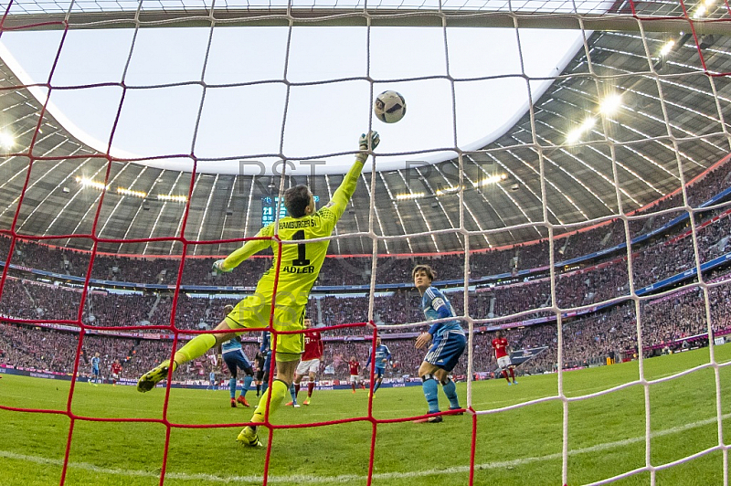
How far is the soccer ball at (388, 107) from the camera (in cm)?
443.4
